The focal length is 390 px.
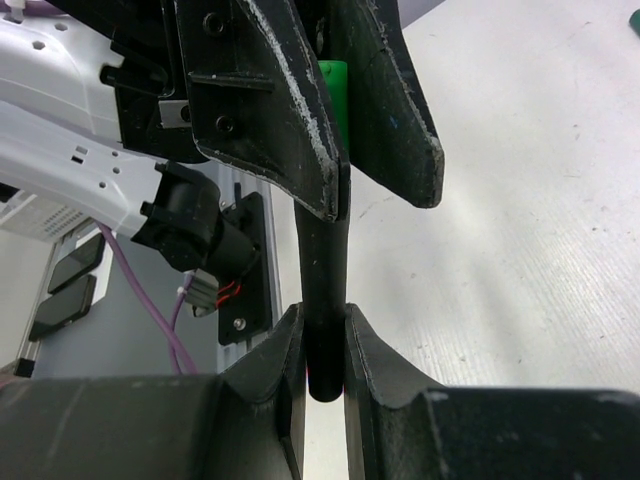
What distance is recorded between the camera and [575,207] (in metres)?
0.306

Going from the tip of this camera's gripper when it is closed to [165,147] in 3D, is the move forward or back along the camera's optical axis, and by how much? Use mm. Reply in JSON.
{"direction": "forward", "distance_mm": 102}

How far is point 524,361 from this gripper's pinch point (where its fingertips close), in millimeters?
202

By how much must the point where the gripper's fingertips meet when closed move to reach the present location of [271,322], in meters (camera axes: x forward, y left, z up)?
(0.266, 0.058, -0.062)

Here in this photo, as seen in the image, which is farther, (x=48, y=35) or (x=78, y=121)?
(x=78, y=121)

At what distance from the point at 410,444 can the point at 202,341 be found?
0.461 metres

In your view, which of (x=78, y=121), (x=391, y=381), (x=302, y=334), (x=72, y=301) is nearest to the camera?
(x=391, y=381)

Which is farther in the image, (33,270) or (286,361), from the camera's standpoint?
(33,270)

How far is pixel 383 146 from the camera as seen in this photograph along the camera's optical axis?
0.097 meters

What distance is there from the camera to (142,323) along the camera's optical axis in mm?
542

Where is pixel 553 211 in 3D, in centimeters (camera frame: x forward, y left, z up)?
(31.4, -18.2, 2.8)

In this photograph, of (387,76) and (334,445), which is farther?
(334,445)

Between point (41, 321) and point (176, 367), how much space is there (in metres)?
0.399

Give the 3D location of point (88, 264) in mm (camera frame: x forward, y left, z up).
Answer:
(689, 424, -32)

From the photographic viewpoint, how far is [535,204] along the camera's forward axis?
0.324 m

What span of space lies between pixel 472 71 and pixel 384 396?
448mm

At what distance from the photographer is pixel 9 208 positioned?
0.764m

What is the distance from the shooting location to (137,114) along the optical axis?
0.237m

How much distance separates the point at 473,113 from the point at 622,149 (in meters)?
0.140

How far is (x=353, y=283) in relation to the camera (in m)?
0.389

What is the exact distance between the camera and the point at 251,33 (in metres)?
0.095

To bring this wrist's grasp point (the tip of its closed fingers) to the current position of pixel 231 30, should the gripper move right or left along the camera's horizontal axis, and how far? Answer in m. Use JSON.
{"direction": "left", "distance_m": 0.027}

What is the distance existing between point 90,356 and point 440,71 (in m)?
0.620

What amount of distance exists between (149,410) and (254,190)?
52.1cm

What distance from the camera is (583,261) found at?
11.28 inches

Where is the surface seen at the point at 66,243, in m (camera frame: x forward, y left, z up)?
(0.819, 0.550, 0.006)

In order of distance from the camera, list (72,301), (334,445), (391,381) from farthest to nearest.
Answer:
(72,301)
(334,445)
(391,381)
